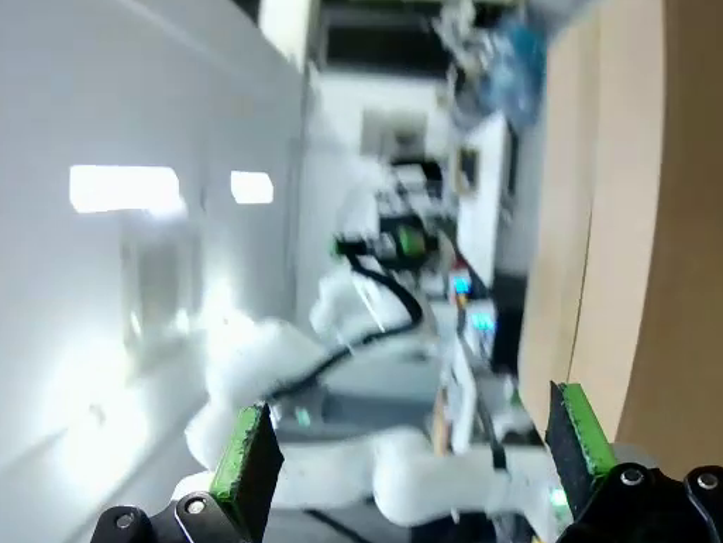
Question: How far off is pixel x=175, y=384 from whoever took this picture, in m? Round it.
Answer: 3.85 m

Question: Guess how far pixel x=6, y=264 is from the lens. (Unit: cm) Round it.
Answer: 194 cm

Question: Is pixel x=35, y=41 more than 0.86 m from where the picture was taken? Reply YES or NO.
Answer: YES

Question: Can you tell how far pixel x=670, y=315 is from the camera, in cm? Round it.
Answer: 25 cm

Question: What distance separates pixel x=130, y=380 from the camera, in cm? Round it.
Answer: 314 cm

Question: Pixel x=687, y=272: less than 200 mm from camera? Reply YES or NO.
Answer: NO

